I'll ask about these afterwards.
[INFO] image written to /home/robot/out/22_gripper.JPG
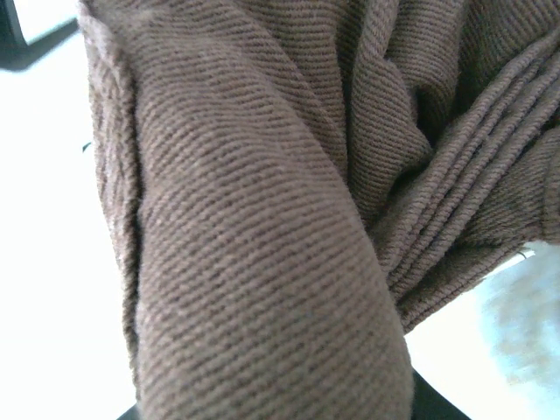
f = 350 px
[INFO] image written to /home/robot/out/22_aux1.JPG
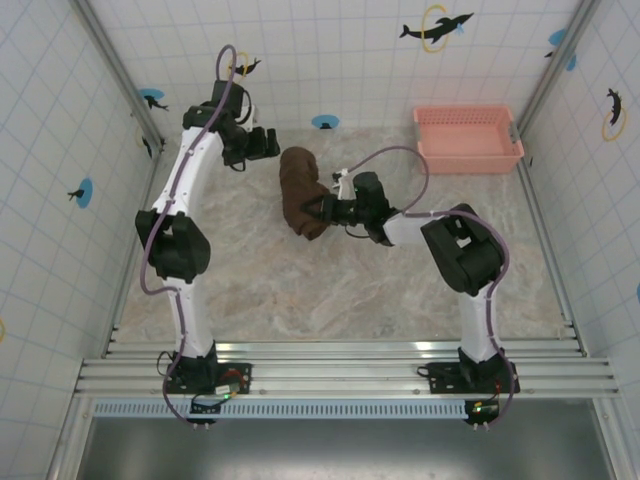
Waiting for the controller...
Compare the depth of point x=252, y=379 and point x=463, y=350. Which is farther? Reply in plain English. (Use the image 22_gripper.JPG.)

Point x=463, y=350 is farther.

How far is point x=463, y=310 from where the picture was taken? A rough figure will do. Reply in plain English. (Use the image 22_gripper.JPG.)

Estimated at 17 centimeters.

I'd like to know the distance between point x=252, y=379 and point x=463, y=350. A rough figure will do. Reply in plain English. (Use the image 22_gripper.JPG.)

The distance is about 15 centimeters.

